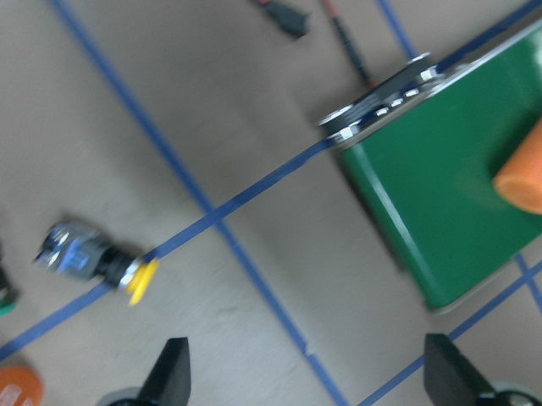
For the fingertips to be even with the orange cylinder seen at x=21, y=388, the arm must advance 4.9 inches.
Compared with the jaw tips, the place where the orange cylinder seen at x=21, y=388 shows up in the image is lower.
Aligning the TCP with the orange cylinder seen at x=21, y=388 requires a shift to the left.
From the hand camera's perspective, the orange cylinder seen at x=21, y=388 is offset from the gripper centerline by 3.9 inches down.
